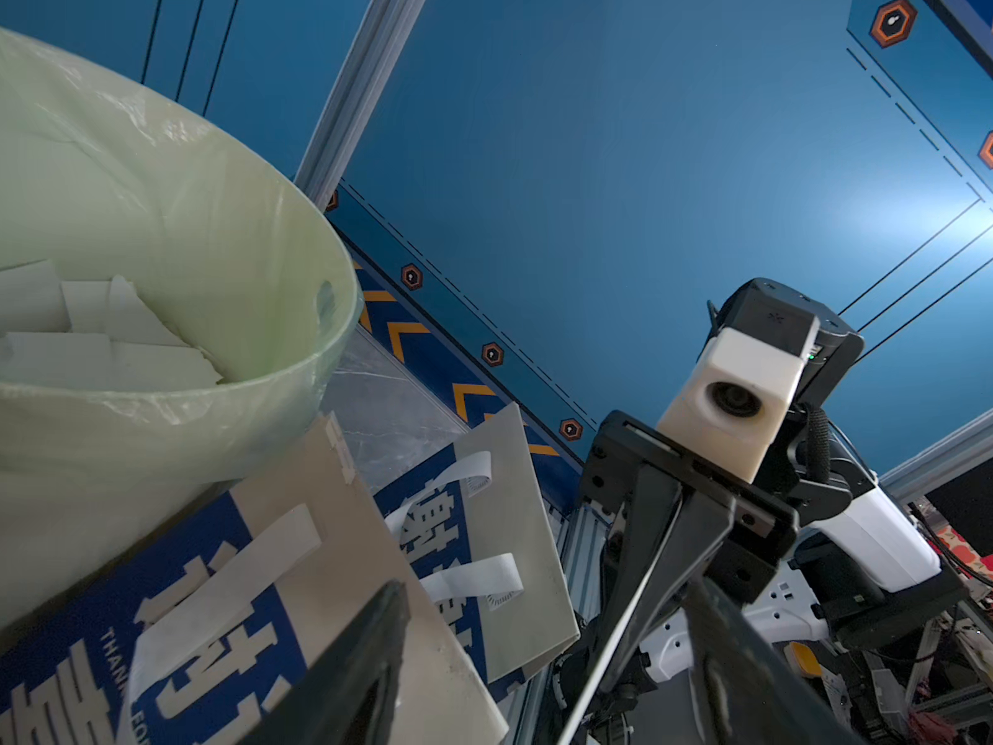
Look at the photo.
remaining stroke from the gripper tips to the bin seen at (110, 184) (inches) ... 11.0
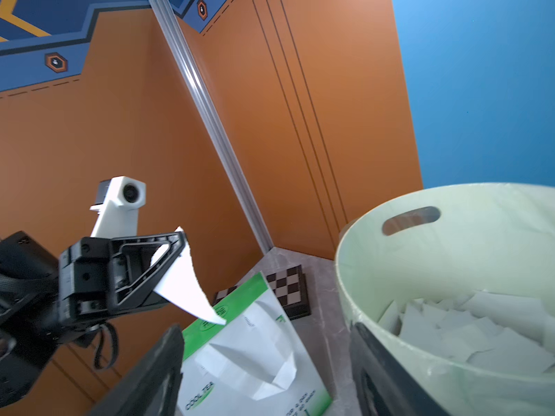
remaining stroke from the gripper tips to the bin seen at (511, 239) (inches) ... 7.8
